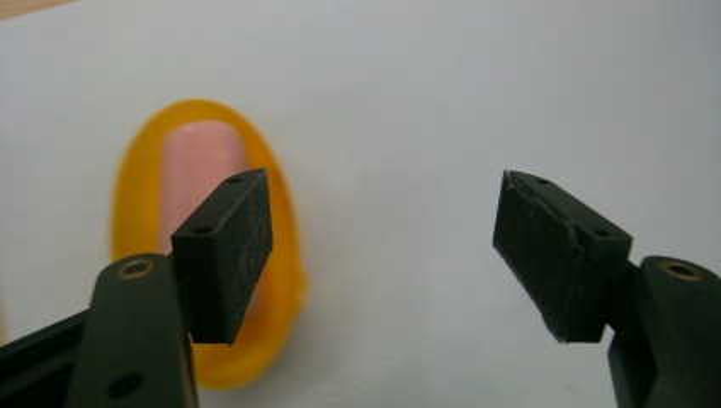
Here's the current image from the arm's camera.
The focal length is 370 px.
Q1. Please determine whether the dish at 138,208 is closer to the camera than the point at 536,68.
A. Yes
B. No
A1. A

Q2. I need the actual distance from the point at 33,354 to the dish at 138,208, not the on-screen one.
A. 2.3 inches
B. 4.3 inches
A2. B

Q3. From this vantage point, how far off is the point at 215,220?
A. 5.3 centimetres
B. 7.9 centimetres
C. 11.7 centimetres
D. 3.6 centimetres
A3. B

